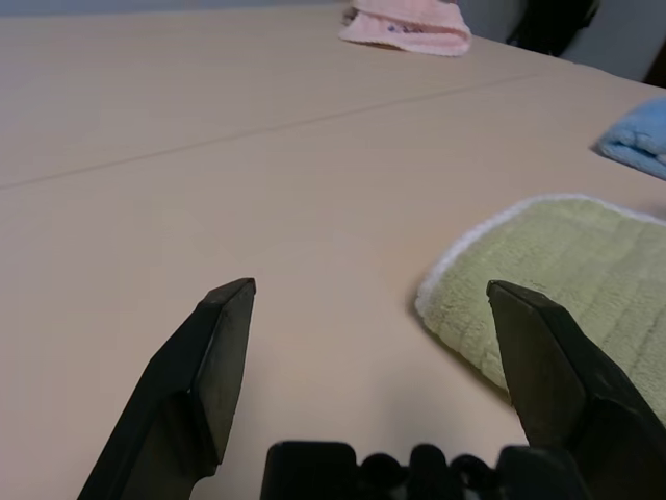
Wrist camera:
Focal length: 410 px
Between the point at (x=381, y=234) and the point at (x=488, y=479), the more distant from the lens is the point at (x=381, y=234).
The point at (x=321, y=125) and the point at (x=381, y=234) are 7.0 in apart.
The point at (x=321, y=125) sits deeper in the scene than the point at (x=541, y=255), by 7.1 in.
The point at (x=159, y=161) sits 12.5 in from the camera.
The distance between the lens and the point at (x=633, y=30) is 58.3 in.
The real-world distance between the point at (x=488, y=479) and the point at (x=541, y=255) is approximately 7.0 in.
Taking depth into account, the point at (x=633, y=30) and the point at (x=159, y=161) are 72.4 in apart.
